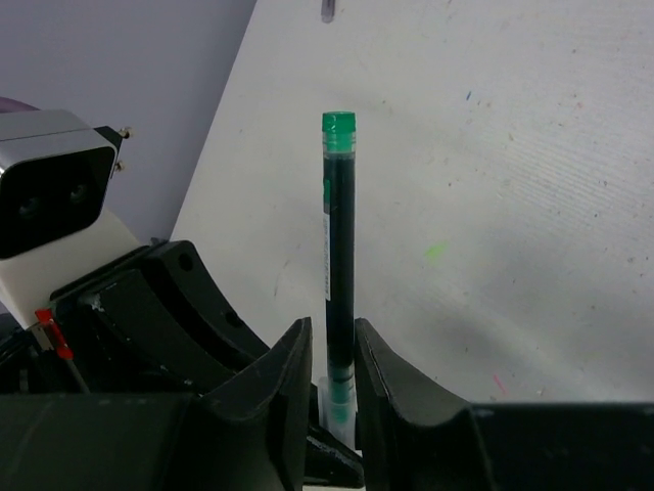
What depth would a depth sensor at the camera report for the cap at (339,124)?
a. 19.9 cm b. 10.2 cm
=> b
So which is further, the spot at (499,234) or the spot at (74,41)?
a. the spot at (74,41) b. the spot at (499,234)
=> a
Compared with the spot at (21,311), is the spot at (153,19) farther from the camera?
a. No b. Yes
=> b
Please tell me the depth of the spot at (79,370) as seen from the camera.
a. 1.8 cm b. 3.5 cm c. 13.9 cm d. 7.0 cm
=> c
